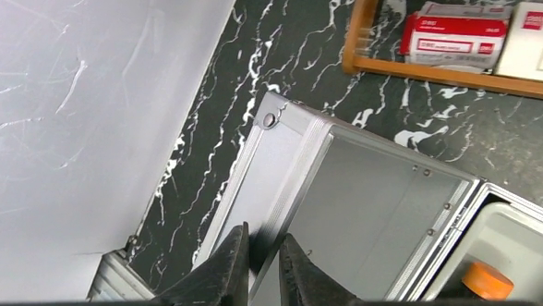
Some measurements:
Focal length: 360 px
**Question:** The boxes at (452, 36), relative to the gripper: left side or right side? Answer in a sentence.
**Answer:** For the boxes at (452, 36), it's right.

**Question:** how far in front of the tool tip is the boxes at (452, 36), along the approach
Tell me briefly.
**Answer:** About 20.6 cm, forward only.

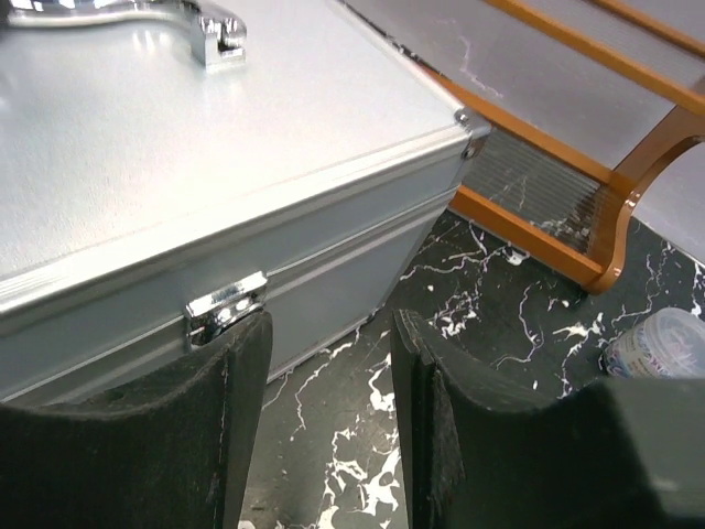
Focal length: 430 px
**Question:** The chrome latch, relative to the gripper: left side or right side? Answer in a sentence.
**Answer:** For the chrome latch, it's left.

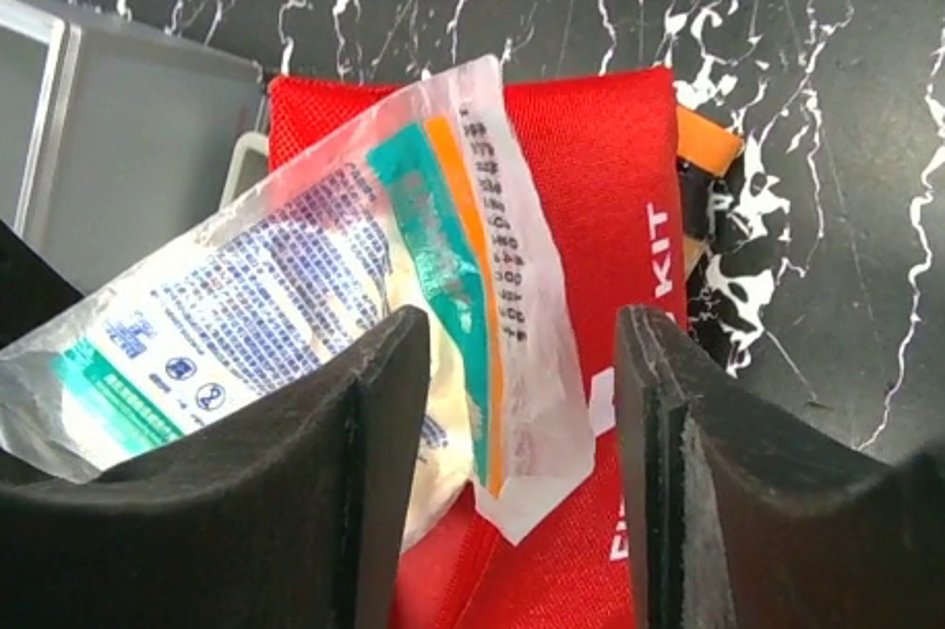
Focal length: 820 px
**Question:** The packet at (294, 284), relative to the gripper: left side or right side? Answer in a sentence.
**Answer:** For the packet at (294, 284), it's left.

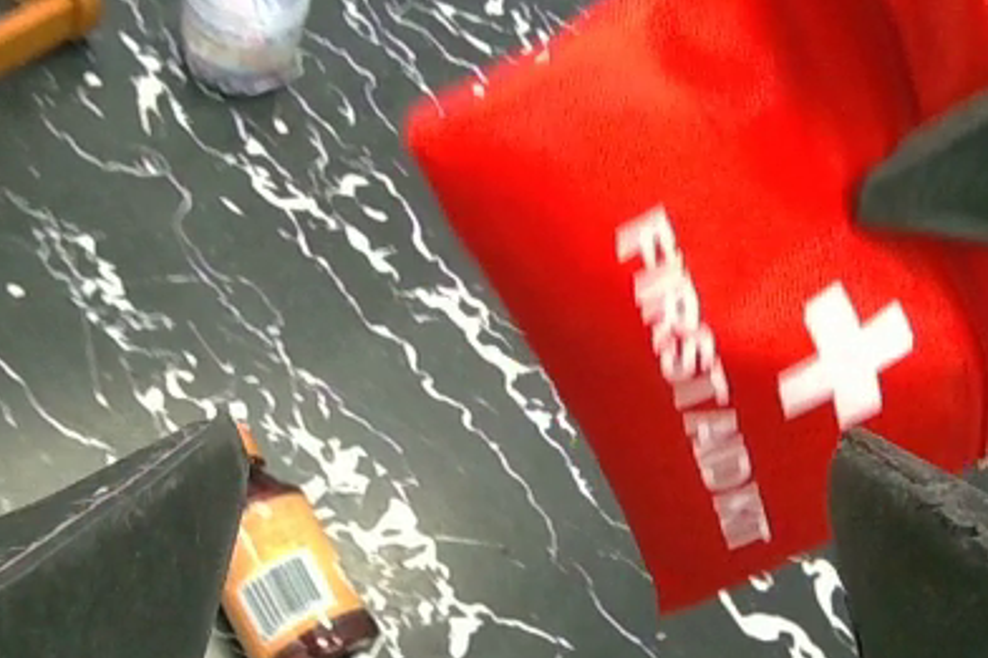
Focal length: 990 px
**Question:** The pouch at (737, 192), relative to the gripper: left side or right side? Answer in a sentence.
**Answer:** For the pouch at (737, 192), it's right.

